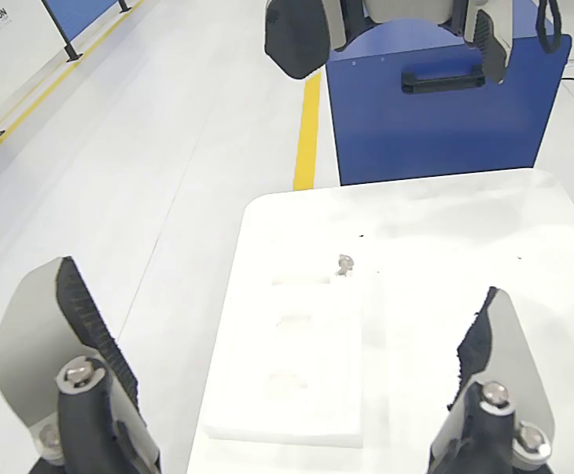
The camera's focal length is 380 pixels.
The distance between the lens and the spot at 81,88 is 328.7 cm.
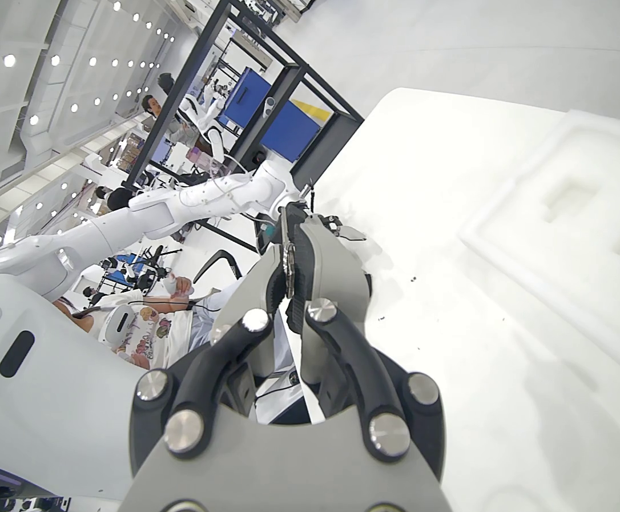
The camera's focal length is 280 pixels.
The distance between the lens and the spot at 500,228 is 33.3 cm.
